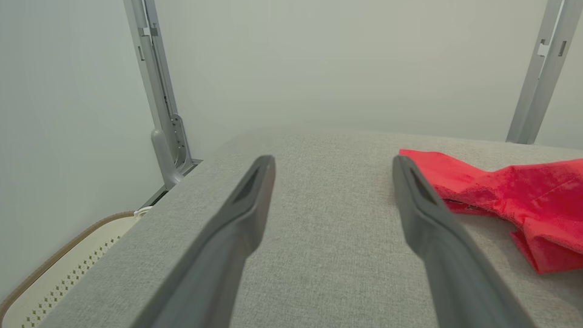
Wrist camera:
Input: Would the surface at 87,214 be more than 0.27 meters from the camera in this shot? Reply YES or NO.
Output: YES.
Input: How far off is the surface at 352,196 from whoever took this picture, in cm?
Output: 34.0 centimeters.
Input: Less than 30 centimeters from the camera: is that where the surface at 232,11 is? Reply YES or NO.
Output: NO.
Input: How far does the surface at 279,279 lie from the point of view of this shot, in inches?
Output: 10.2 inches.
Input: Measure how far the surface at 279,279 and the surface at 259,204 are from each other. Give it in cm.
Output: 19.6 centimeters.
